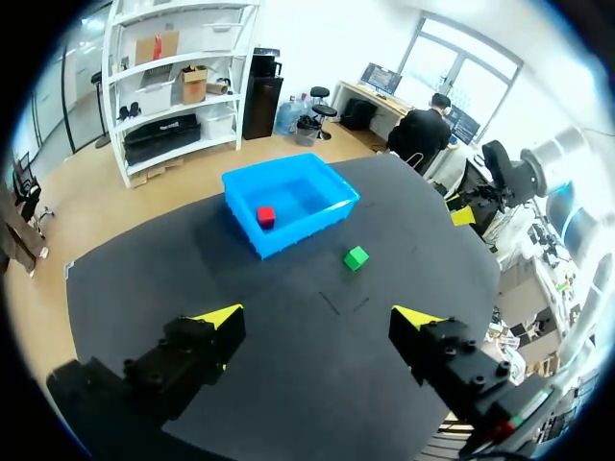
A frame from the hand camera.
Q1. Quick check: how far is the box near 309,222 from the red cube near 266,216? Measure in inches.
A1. 3.1 inches

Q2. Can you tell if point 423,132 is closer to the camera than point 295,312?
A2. no

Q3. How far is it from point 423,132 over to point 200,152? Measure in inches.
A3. 79.8 inches

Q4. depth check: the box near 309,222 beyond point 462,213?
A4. yes

